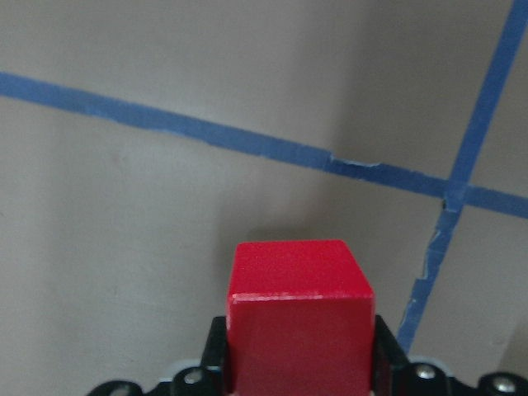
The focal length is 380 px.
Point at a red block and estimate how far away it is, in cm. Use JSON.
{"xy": [301, 296], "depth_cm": 13.0}
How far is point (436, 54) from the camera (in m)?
0.17
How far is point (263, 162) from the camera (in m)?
0.18
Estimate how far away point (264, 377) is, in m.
0.14
